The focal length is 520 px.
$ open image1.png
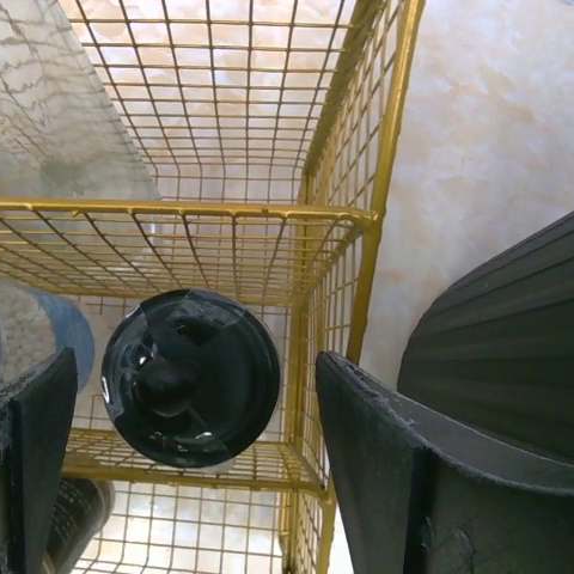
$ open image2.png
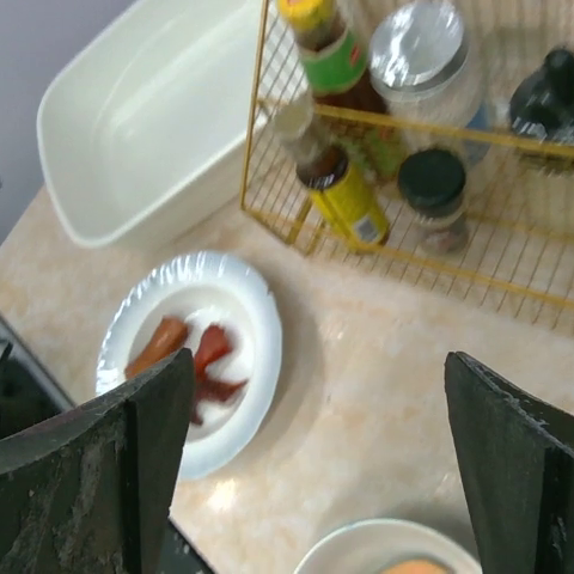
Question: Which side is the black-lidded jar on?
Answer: right

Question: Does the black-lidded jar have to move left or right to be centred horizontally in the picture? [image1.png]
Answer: right

